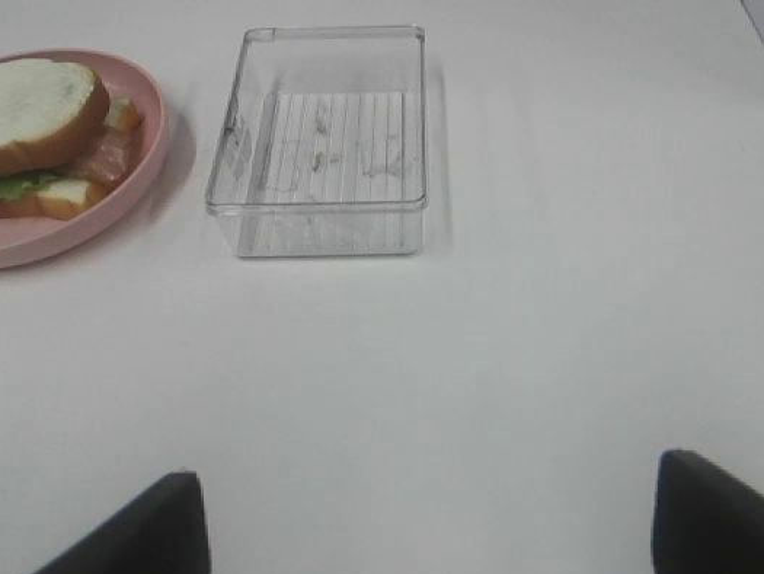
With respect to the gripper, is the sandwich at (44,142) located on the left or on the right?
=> left
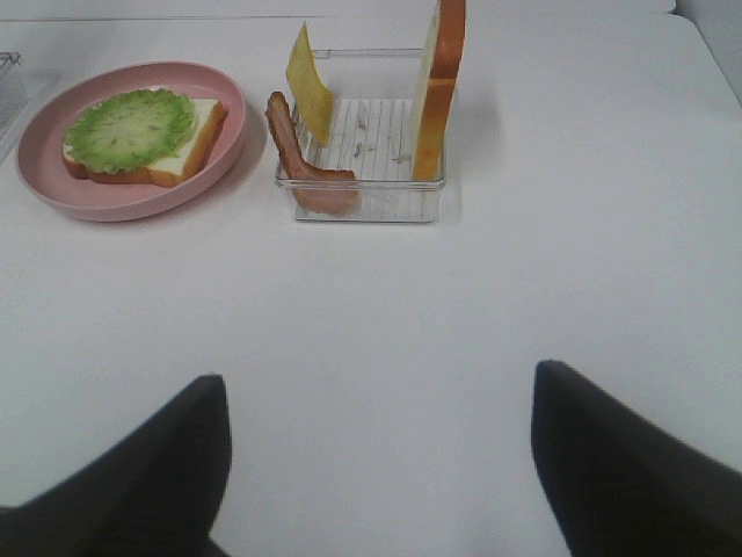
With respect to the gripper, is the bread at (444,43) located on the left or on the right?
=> right
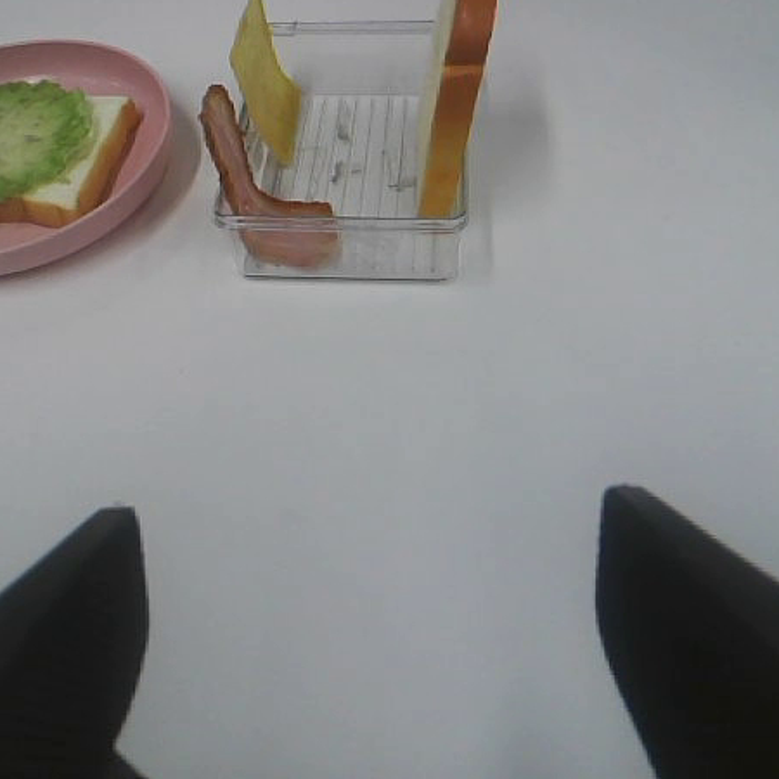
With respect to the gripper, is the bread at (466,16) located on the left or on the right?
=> right
